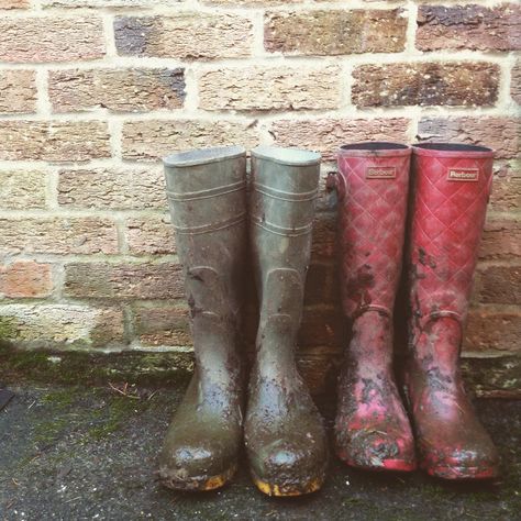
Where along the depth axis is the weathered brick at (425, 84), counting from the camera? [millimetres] 1332 mm
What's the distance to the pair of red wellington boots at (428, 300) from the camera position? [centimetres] 129.4 cm
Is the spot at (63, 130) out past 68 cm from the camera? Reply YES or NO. YES
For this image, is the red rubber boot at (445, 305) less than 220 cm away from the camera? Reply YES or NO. YES
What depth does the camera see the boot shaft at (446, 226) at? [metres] 1.270 m
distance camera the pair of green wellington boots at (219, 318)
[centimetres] 127.9 cm
